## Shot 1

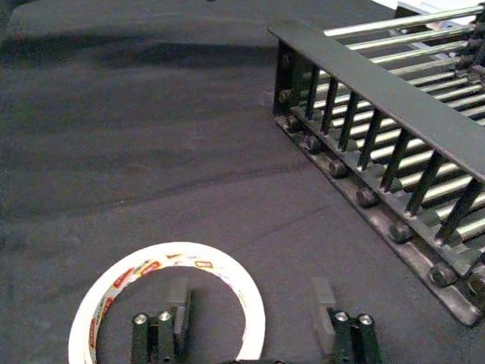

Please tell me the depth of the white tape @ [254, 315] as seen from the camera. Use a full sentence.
The range from the camera to the white tape @ [254, 315] is 0.170 meters.
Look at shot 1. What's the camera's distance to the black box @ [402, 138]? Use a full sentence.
Along the camera's viewing axis, the black box @ [402, 138] is 0.185 meters out.
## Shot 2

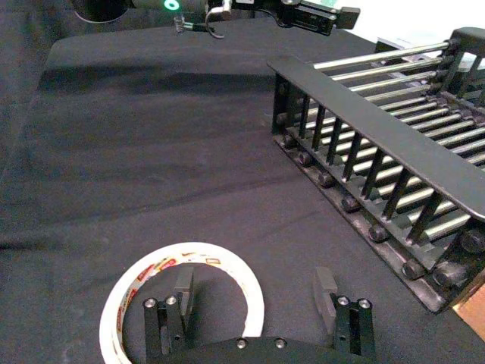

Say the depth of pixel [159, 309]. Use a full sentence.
The estimated depth of pixel [159, 309] from the camera is 0.150 meters.
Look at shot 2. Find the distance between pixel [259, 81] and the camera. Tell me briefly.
The depth of pixel [259, 81] is 0.449 meters.
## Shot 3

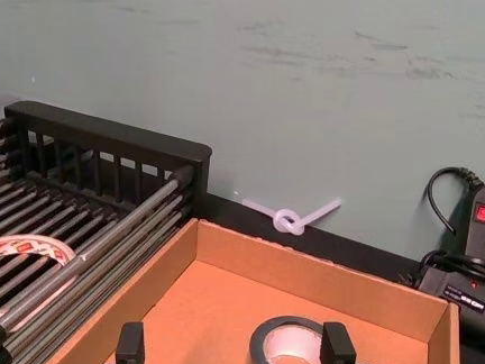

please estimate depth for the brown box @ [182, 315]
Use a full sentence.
Judging by eye, the brown box @ [182, 315] is 0.322 meters from the camera.
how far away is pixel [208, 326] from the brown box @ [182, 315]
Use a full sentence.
Measured in 3D, the distance from the brown box @ [182, 315] to pixel [208, 326] is 0.022 meters.
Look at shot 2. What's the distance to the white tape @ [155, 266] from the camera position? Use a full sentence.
The photo places the white tape @ [155, 266] at a depth of 0.192 meters.
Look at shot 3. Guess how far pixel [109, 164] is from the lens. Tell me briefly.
The photo places pixel [109, 164] at a depth of 0.472 meters.
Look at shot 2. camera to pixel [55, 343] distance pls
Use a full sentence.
From where the picture was taken, pixel [55, 343] is about 0.173 meters away.
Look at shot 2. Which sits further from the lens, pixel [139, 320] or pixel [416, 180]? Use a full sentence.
Of the pair pixel [416, 180] and pixel [139, 320], the one farther out is pixel [416, 180].
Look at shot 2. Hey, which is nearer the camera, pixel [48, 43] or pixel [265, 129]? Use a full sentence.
From the camera's viewpoint, the closer of pixel [48, 43] and pixel [265, 129] is pixel [265, 129].
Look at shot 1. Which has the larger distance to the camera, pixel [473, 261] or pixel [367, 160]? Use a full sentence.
Between pixel [473, 261] and pixel [367, 160], the more distant from the lens is pixel [367, 160].
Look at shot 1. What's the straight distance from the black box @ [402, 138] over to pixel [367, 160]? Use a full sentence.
The estimated distance from pixel [367, 160] to the black box @ [402, 138] is 0.043 meters.
